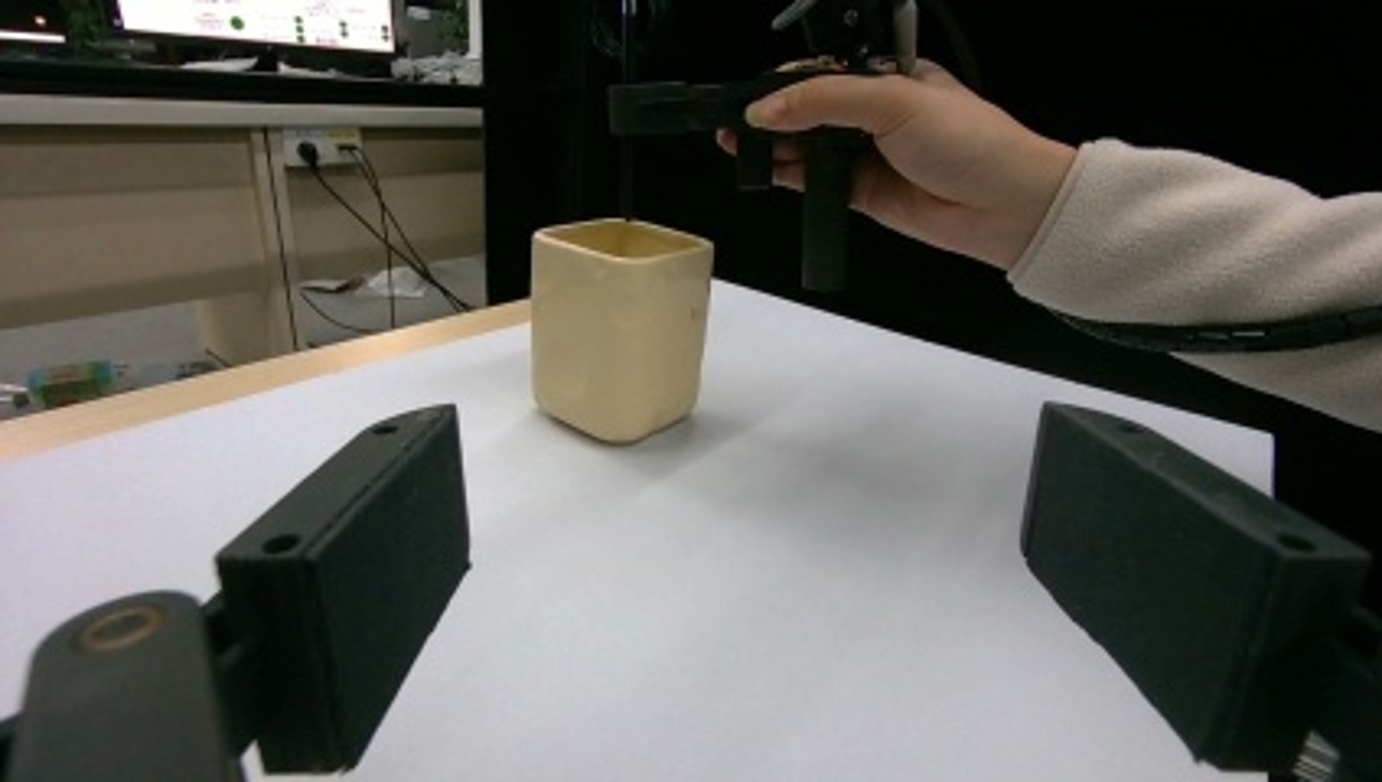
need width of the cup at column 620, row 268
Approx. 3.9 inches.
Compute the norm of the vector from the cup at column 620, row 268 to the cream sleeve at column 1181, row 239.
Approx. 9.7 inches.
Now determine: the cup at column 620, row 268 or the cream sleeve at column 1181, row 239, which is farther from the camera?
The cup.
